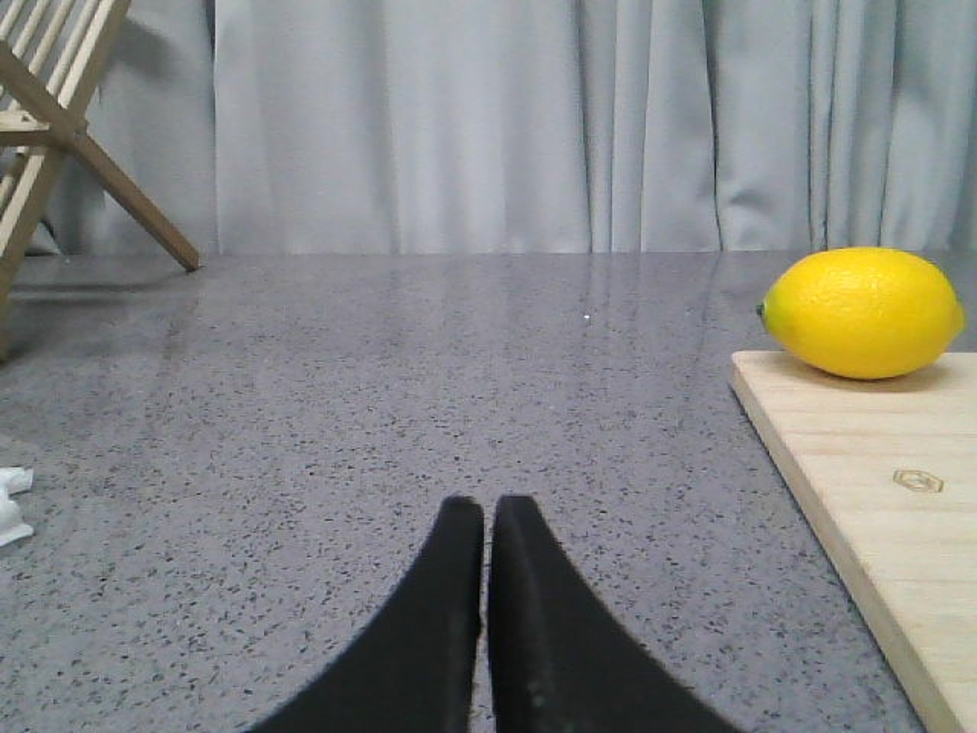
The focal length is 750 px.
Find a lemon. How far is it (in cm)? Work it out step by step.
Pixel: (860, 312)
Endpoints: (860, 248), (860, 377)
Apparent span = 377 - 248 = 129 px
Actual span ≈ 6.2 cm
Depth = focal length · actual span / apparent span = 750 · 6.2 / 129 = 36.0 cm
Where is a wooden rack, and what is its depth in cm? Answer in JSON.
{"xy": [55, 41], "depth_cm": 57.6}
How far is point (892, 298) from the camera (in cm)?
34.3
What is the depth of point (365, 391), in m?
0.42
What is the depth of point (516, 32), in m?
0.66
